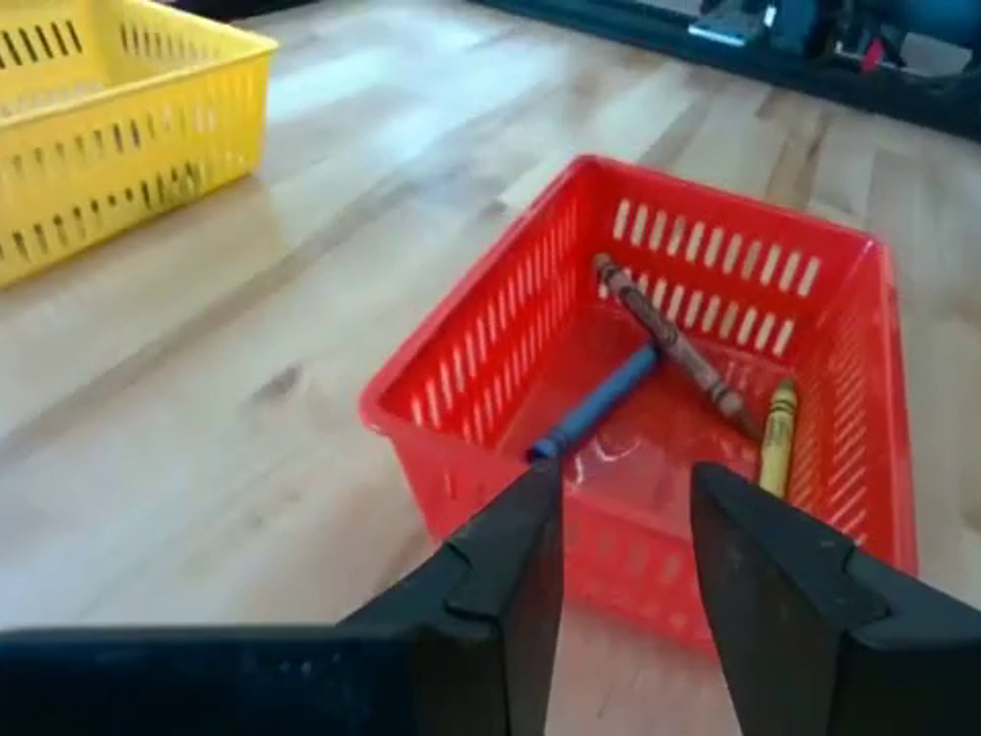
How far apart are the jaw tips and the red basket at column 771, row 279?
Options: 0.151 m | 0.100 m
0.151 m
